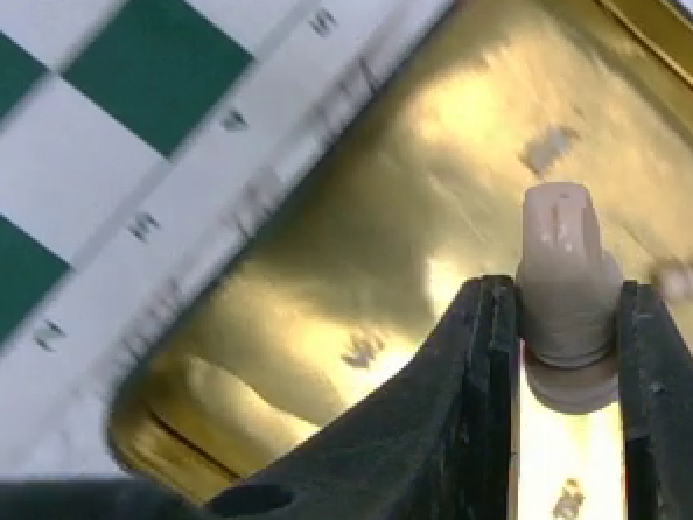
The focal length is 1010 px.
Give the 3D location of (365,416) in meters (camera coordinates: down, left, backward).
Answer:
(0.014, -0.002, -0.098)

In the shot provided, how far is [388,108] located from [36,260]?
10.0 centimetres

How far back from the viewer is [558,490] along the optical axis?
30.1cm

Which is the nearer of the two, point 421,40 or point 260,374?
point 421,40

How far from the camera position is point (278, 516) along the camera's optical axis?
0.242 ft

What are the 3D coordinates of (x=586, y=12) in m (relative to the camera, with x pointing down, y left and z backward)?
(-0.073, -0.070, -0.290)

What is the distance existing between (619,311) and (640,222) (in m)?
0.18

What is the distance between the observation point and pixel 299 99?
29.2 centimetres

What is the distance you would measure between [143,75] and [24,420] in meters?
0.10

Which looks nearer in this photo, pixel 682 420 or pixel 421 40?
pixel 682 420

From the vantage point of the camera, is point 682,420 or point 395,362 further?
point 395,362

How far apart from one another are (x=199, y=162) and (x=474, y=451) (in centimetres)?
21.5

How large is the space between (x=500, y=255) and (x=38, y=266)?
0.12 m

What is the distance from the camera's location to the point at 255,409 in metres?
0.30

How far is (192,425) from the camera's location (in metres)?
0.29

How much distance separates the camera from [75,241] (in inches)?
11.62

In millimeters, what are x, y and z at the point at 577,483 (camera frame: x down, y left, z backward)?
(67, -69, -301)

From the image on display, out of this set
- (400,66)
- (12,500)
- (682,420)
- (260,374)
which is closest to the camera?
(12,500)

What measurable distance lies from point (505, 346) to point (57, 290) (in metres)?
0.20

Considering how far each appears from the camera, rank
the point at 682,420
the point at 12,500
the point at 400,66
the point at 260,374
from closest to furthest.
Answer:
the point at 12,500, the point at 682,420, the point at 400,66, the point at 260,374

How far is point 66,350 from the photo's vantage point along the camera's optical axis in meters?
0.30

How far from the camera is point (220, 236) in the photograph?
0.30m

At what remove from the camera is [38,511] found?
0.04 m
